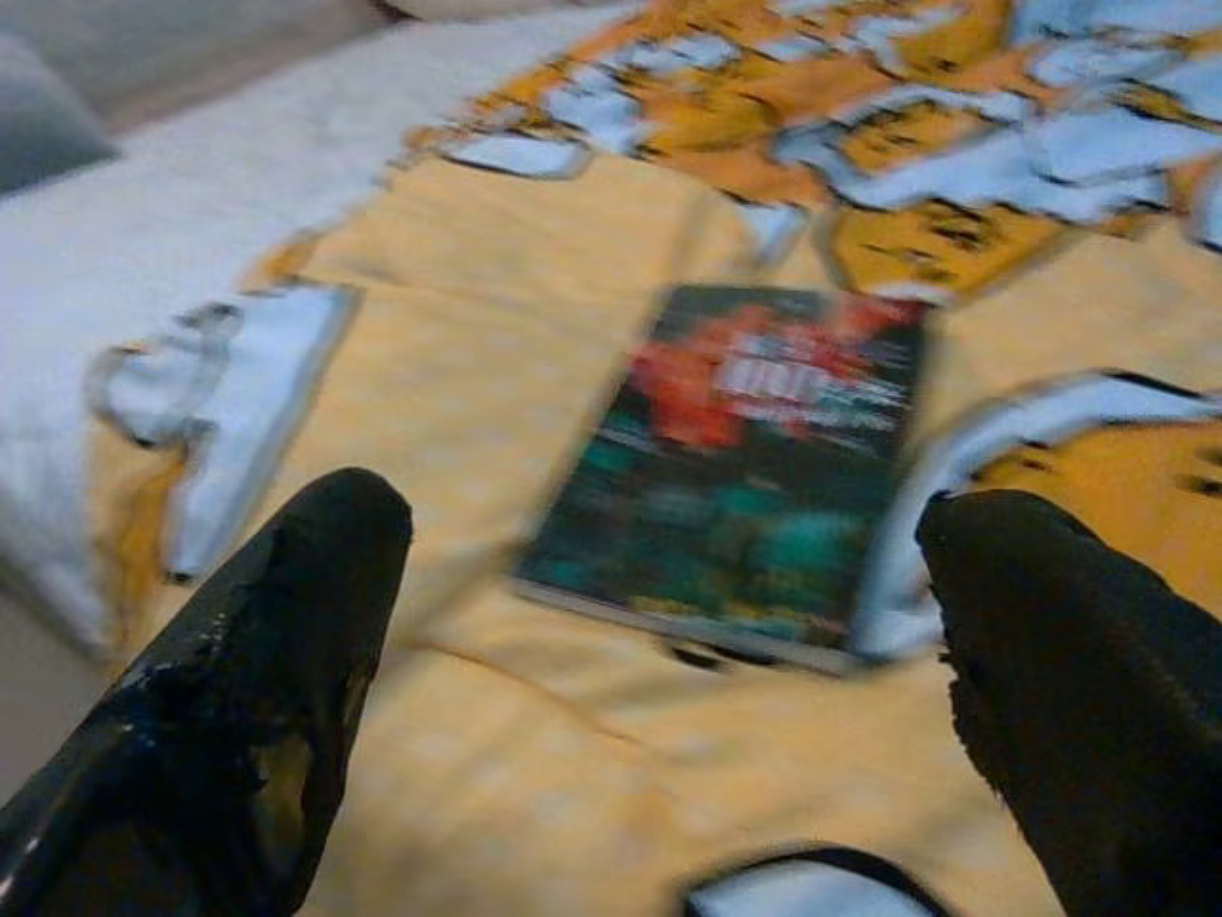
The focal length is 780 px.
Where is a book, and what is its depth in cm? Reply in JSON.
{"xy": [745, 470], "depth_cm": 32.5}
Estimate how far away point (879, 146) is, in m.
0.567
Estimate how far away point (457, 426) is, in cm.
36.2
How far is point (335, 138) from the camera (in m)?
0.957
